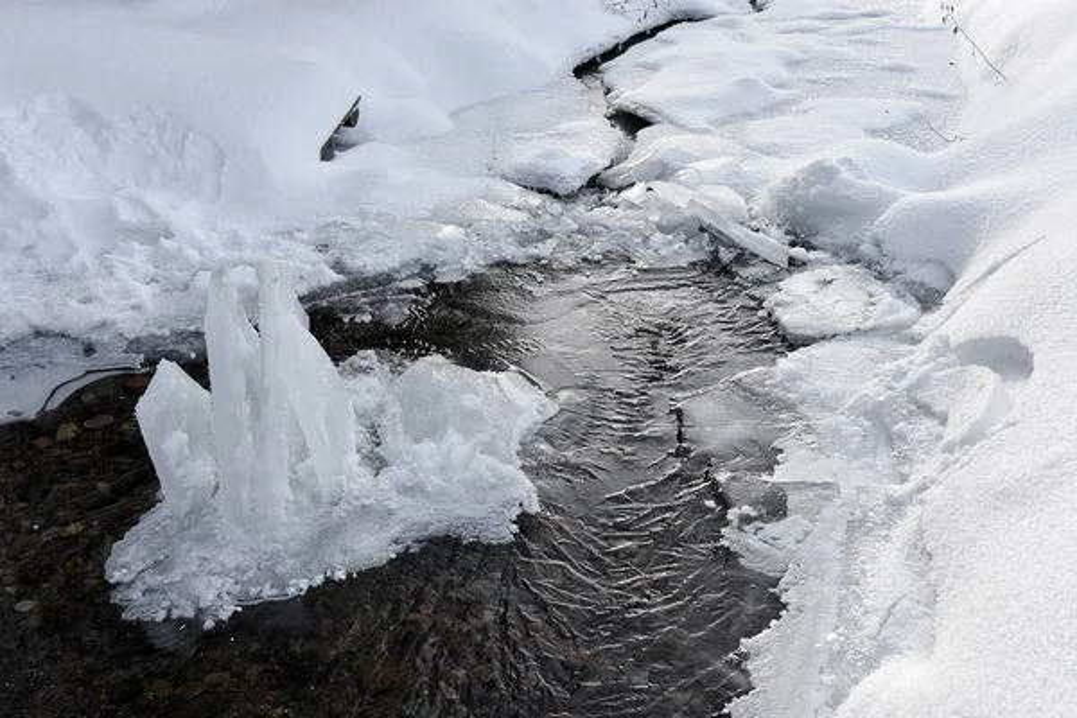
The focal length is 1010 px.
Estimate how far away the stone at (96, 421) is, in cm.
574.2
